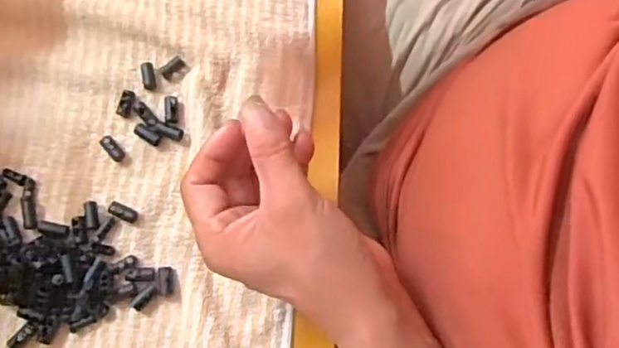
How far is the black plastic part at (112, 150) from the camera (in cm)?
40.9
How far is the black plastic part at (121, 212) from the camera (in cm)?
39.6
